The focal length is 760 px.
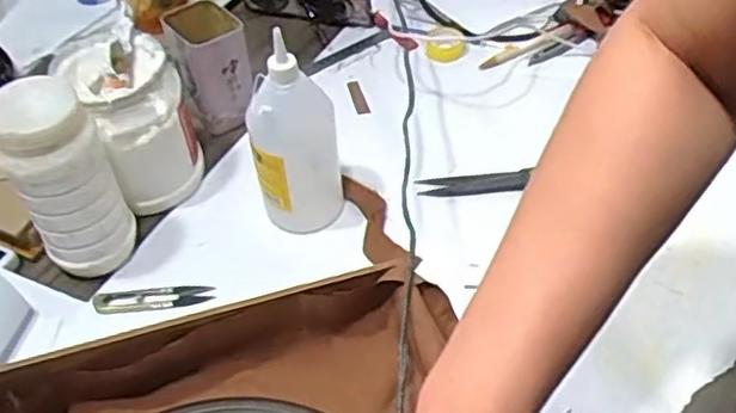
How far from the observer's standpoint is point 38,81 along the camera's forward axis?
0.631 metres

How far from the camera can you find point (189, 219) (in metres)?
0.780

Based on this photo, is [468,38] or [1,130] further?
[468,38]

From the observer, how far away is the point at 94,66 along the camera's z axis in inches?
29.96

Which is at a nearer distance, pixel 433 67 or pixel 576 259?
pixel 576 259

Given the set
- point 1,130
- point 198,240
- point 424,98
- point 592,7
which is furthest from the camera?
point 592,7

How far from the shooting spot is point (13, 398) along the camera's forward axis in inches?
19.38

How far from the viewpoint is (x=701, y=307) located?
68.0 cm

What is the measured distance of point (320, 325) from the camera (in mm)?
527

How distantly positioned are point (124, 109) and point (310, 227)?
209 mm

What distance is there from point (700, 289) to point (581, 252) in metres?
0.407

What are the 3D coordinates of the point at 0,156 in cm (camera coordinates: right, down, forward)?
(-29.8, -4.0, 61.4)

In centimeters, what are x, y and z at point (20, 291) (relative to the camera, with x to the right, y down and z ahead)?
(-31.7, 7.8, 68.9)

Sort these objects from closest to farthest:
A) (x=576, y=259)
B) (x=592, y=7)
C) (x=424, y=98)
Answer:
(x=576, y=259) → (x=424, y=98) → (x=592, y=7)

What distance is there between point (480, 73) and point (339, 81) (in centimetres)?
18.0

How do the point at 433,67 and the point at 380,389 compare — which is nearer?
the point at 380,389

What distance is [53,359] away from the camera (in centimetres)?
49.2

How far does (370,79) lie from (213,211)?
30.2cm

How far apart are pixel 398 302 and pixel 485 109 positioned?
1.438 ft

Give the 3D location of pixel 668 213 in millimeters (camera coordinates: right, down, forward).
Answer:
(145, 3, 364)

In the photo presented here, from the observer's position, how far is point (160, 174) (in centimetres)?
77.5

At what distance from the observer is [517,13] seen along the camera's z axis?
1042 millimetres

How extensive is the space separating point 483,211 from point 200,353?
342mm
